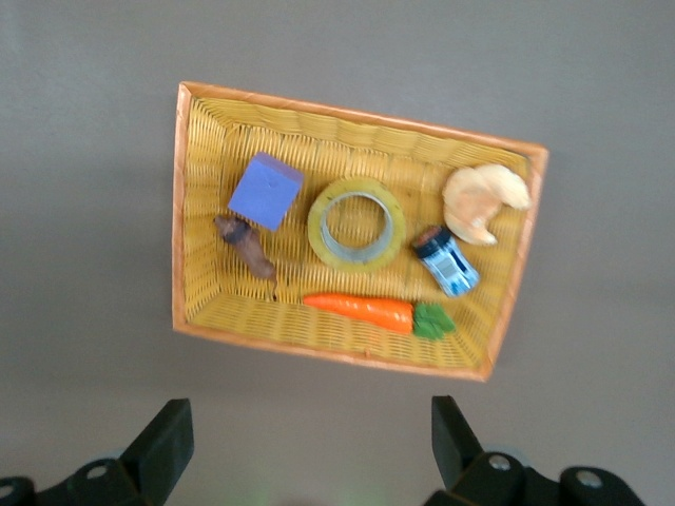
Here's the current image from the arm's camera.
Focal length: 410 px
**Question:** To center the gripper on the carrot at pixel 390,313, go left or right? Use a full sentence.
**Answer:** In this image, the carrot at pixel 390,313 sits on the gripper's right.

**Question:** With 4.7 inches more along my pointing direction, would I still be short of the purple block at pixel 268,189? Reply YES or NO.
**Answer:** YES

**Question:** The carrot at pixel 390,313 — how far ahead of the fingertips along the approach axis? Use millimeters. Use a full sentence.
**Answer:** Along where the gripper points, the separation between its tips and the carrot at pixel 390,313 is 350 millimeters.

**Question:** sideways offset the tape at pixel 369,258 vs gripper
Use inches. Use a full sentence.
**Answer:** Seen from the wrist camera, the tape at pixel 369,258 is offset from the fingertips by 1.9 inches right.

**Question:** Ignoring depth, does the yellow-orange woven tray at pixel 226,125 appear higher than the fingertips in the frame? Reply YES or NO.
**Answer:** YES.

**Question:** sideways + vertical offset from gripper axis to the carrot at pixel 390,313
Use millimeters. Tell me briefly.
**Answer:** Move 79 millimeters right and 56 millimeters down.

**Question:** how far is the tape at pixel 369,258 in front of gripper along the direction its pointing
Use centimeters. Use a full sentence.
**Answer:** The forward offset of the tape at pixel 369,258 from the gripper's fingertips along the tool axis is 32.3 centimeters.

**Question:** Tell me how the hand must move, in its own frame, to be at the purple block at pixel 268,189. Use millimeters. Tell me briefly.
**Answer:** Shift 64 millimeters left, 98 millimeters up and 292 millimeters forward.

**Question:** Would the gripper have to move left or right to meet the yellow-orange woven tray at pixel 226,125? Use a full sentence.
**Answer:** The side of the gripper that the yellow-orange woven tray at pixel 226,125 is on is the left.

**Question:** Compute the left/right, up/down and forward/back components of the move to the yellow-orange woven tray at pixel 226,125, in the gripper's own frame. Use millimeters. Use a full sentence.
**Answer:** It's 118 millimeters left, 172 millimeters up and 332 millimeters forward in the gripper's frame.

